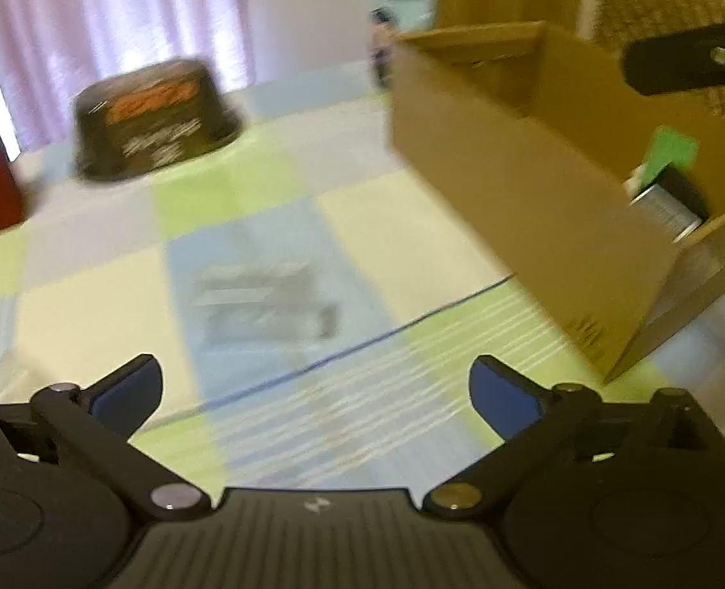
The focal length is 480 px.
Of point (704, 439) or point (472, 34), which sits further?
point (472, 34)

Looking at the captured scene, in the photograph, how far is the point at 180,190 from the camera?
447mm

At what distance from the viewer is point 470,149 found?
1.165 feet

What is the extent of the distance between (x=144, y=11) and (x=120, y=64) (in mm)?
179

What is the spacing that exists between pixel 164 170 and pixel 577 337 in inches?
16.88

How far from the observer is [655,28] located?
2.105 ft

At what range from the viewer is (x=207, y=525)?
0.183ft

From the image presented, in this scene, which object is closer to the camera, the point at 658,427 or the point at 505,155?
the point at 658,427

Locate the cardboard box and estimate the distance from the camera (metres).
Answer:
[534, 193], 0.304 metres

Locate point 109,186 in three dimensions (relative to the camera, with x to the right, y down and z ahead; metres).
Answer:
(-0.271, -0.112, 0.452)

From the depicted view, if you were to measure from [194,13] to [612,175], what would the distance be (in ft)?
4.079

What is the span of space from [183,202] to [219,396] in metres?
0.221

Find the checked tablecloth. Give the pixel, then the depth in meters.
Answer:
[233, 193], 0.442 meters

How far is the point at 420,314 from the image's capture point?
347mm

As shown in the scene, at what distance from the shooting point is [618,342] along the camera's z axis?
272mm

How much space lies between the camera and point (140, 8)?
1079mm

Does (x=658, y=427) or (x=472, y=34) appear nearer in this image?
(x=658, y=427)

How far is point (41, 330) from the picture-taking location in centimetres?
32.1

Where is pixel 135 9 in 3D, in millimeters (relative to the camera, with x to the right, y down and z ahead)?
(-639, -806, 1074)
